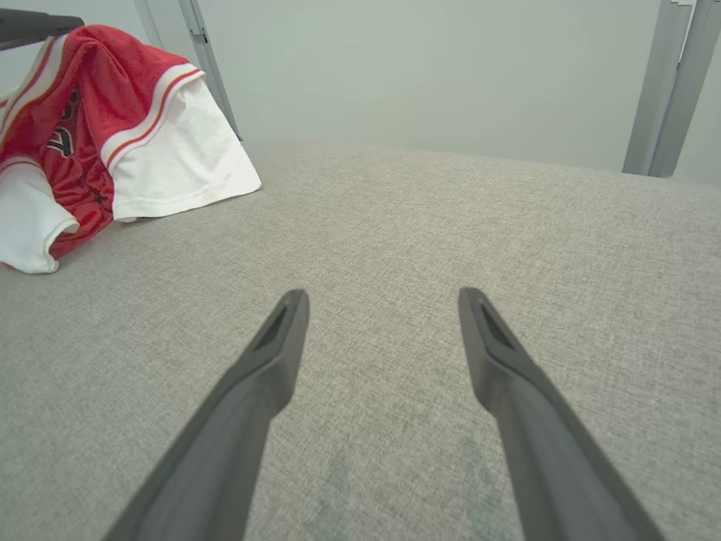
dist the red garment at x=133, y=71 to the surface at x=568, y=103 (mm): 574
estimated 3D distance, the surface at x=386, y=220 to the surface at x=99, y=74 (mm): 287
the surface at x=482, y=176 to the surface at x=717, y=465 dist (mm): 255
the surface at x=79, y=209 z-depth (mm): 357
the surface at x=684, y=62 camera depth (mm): 462
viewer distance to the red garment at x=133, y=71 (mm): 334
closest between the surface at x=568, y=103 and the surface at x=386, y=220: surface at x=386, y=220
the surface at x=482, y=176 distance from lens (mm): 326
